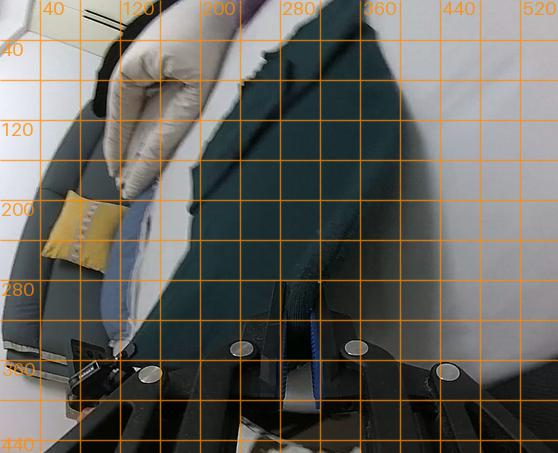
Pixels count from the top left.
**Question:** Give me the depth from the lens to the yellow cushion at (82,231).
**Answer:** approximately 1.354 metres

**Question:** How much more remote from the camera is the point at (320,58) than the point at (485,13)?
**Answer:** approximately 0.170 metres

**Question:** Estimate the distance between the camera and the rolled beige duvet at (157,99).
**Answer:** approximately 0.969 metres

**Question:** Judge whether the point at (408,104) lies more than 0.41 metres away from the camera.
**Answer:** no

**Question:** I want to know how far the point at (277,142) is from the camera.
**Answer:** approximately 0.379 metres

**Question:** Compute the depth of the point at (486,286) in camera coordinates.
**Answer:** approximately 0.138 metres

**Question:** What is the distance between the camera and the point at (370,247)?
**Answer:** approximately 0.222 metres

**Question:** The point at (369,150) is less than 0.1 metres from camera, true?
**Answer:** no

